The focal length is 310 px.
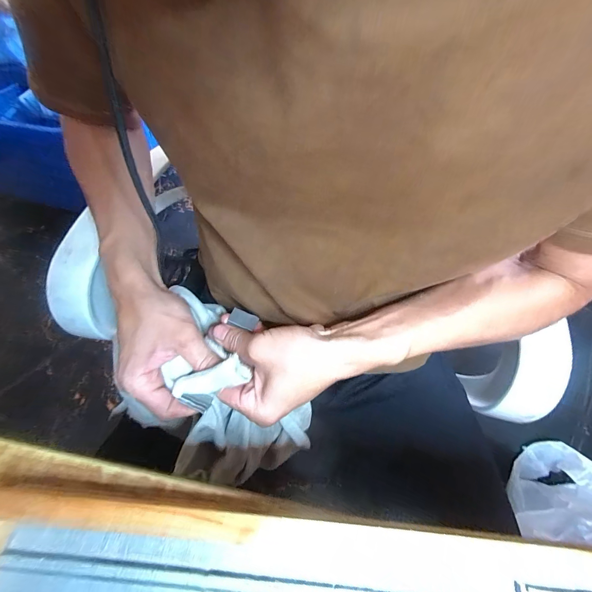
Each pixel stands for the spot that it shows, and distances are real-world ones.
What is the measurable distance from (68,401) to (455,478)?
997 millimetres

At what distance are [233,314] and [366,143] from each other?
201mm

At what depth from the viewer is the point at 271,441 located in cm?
36.6

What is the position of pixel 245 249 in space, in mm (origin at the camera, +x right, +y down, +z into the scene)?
(-49, -45, 303)

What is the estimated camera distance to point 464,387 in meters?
0.430

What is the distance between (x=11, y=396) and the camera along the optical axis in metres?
0.893

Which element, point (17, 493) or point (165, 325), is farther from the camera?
point (165, 325)

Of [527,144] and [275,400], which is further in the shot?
[275,400]

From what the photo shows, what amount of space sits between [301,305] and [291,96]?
194mm

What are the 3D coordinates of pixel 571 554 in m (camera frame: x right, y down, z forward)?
(0.131, 0.123, 0.149)

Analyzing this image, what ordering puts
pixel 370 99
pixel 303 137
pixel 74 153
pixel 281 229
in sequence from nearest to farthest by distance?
pixel 370 99 → pixel 303 137 → pixel 281 229 → pixel 74 153

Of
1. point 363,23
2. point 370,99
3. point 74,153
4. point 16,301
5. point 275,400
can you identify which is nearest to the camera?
point 363,23

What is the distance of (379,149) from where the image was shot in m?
0.191

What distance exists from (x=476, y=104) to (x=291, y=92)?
96 mm

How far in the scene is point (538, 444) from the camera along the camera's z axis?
19.59 inches

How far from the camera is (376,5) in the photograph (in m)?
0.135

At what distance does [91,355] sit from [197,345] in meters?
0.936

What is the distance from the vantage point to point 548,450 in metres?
0.490

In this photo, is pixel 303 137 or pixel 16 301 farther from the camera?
pixel 16 301

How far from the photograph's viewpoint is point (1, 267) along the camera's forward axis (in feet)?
3.657

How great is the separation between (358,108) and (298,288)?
0.582 ft

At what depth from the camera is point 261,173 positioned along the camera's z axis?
0.224 metres

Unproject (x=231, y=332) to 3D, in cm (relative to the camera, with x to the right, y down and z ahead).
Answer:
(-6.1, 3.5, 29.6)
